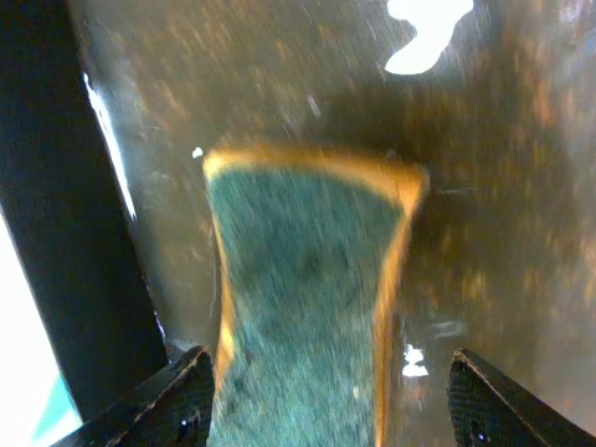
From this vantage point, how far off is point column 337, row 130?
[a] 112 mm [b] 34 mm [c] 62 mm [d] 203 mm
a
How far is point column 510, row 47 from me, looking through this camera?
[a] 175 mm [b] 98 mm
b
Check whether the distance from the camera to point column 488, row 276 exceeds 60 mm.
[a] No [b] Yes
b
